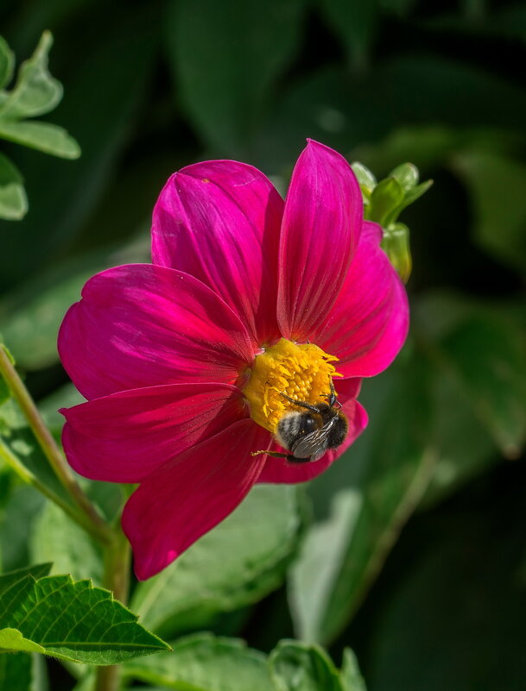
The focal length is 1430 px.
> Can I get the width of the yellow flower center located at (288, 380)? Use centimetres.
1.8 centimetres
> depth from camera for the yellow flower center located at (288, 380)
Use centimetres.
27.8 centimetres
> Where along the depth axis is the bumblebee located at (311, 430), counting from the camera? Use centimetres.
27.5 centimetres
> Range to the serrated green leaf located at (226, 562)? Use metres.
0.354 metres
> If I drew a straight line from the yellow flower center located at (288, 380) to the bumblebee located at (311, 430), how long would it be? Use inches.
0.4 inches
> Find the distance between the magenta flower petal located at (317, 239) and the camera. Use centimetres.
26.6 centimetres
